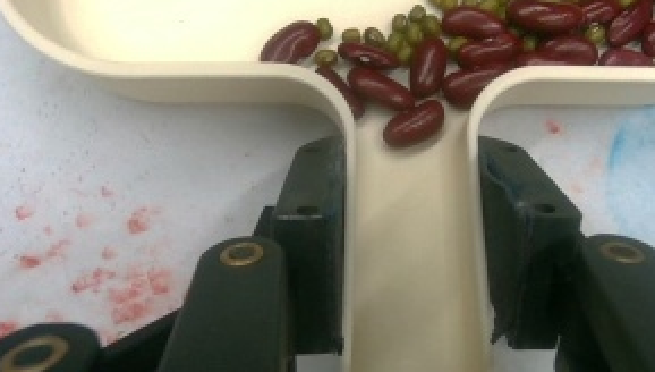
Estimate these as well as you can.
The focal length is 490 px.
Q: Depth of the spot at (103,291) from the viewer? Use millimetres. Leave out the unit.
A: 113
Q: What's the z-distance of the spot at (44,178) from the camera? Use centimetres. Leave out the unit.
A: 12.1
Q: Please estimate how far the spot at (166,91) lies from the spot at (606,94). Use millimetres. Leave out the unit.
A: 87
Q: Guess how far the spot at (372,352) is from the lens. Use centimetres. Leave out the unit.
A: 9.2
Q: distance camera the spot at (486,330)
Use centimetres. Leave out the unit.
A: 8.0
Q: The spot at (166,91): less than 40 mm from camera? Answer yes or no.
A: no
